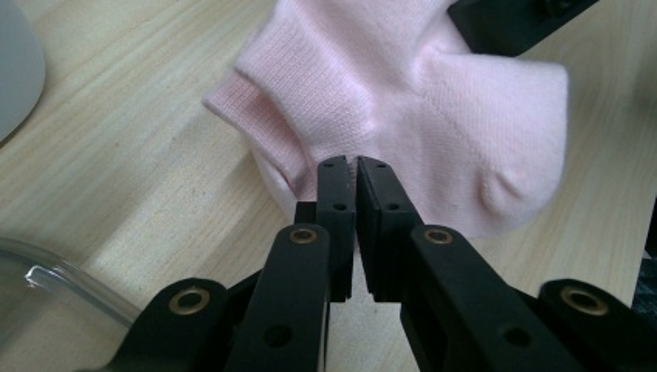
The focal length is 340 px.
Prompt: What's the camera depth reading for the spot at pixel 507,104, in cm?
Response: about 8.2 centimetres

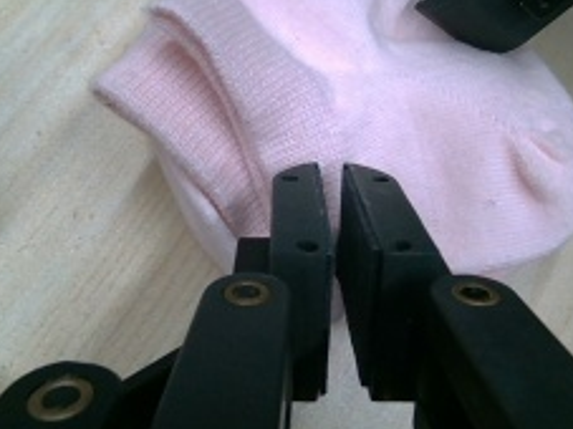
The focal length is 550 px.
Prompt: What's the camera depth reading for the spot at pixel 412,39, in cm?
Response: about 11.3 centimetres

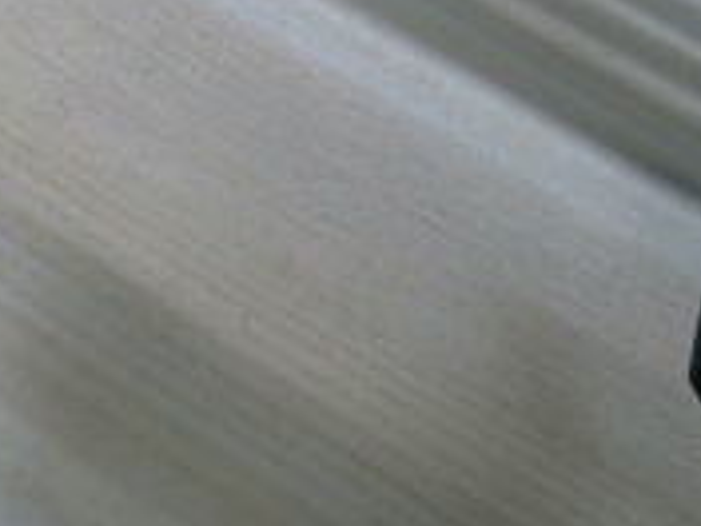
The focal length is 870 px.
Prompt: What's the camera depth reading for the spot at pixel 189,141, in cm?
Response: about 12.2 centimetres

